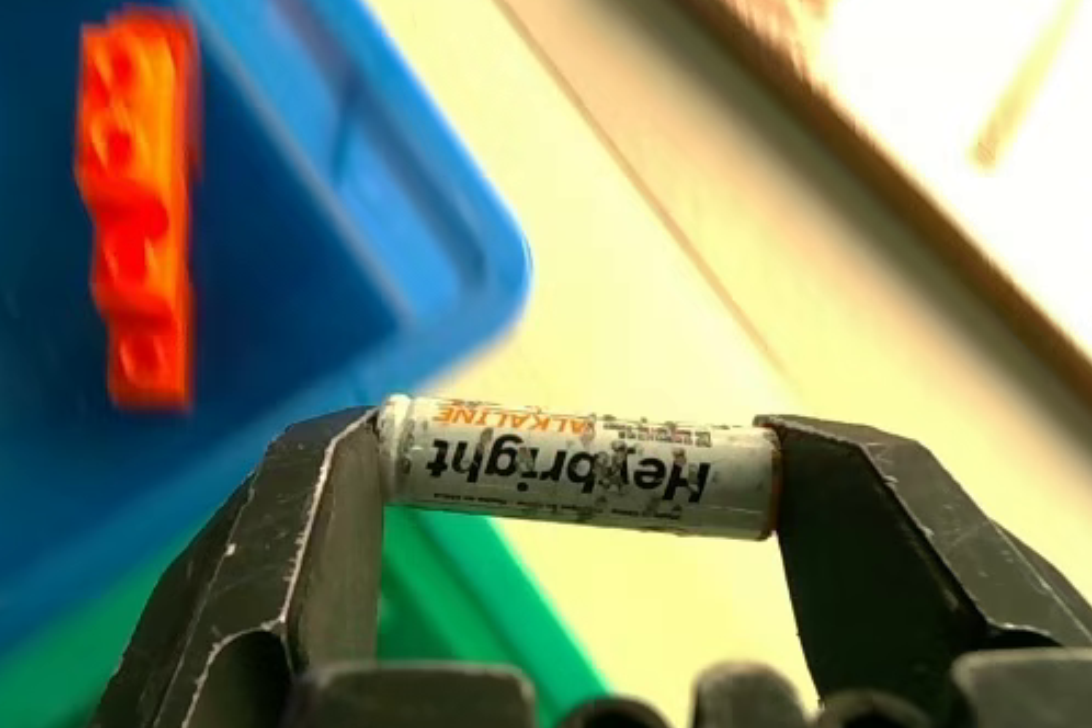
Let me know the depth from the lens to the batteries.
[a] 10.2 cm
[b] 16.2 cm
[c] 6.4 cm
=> a
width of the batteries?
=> 1.3 cm.
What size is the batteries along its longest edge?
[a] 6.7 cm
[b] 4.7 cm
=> b
